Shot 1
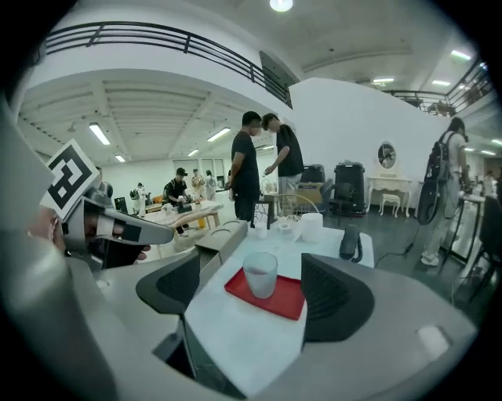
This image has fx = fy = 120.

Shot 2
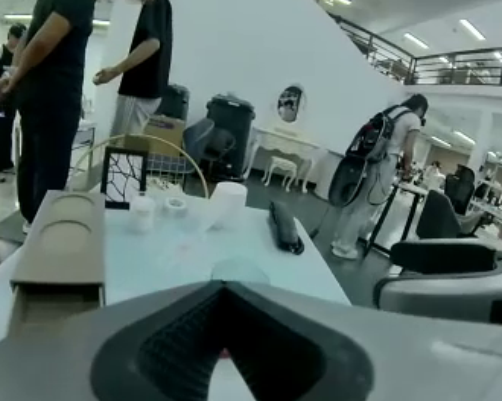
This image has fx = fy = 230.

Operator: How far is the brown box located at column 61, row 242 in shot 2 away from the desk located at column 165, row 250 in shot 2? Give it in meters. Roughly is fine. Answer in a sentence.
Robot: That's roughly 0.2 metres.
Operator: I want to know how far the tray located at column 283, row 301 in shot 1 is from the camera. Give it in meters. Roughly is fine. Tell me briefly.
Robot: Around 0.2 metres.
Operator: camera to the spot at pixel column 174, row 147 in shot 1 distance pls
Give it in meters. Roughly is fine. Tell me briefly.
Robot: Depth: 3.8 metres.
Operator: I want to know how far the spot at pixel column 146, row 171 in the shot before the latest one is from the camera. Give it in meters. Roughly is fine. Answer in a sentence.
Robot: It's roughly 4.2 metres from the lens.
